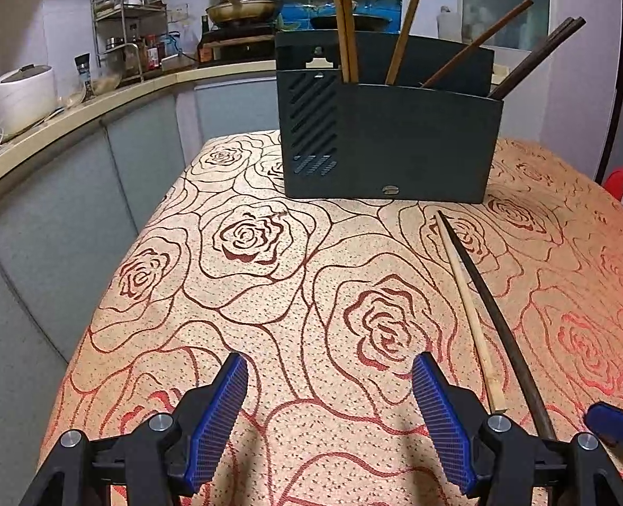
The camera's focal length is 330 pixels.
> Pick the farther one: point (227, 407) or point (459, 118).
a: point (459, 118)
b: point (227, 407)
a: point (459, 118)
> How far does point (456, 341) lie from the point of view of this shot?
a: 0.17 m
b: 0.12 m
a: 0.17 m
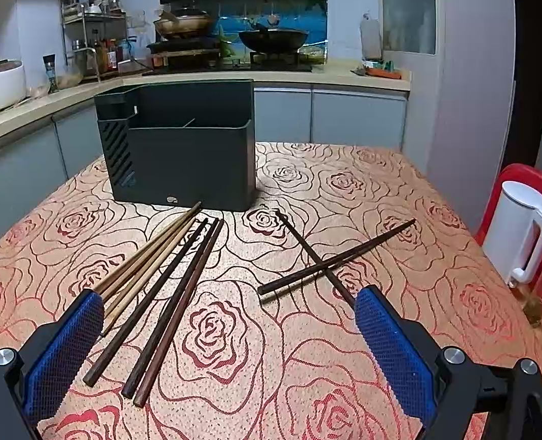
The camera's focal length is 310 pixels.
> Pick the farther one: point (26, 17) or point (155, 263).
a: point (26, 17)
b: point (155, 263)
a: point (26, 17)
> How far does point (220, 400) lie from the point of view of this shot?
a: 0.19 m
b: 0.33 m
a: 0.19 m
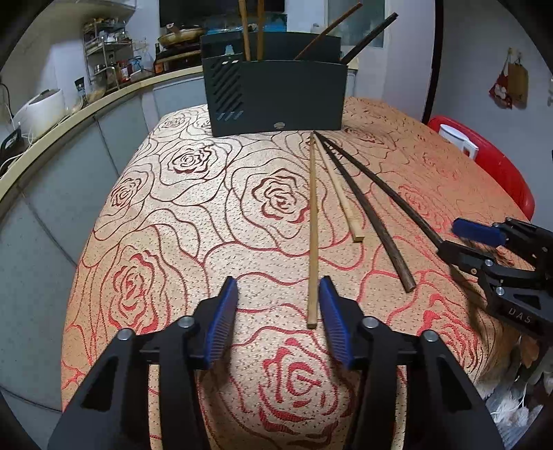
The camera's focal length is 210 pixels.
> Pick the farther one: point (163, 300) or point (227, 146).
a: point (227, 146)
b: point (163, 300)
a: point (227, 146)
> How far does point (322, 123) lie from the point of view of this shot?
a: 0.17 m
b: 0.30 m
b: 0.30 m
